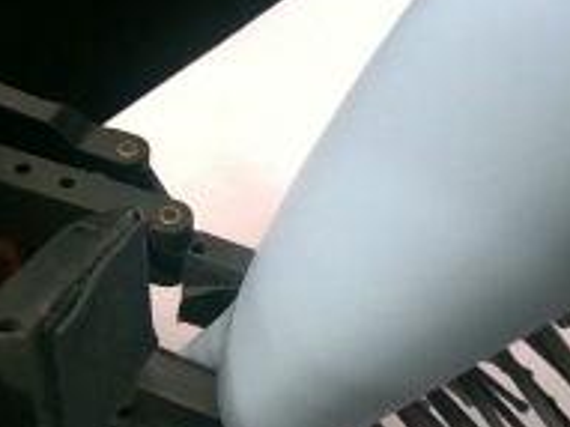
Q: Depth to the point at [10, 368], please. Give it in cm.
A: 6.6 centimetres
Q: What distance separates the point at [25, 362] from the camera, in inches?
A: 2.6 inches
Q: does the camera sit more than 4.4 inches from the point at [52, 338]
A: no
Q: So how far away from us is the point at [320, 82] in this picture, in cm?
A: 36.5 centimetres
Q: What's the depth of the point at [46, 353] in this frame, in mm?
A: 68 millimetres
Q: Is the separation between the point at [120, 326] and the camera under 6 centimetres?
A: no
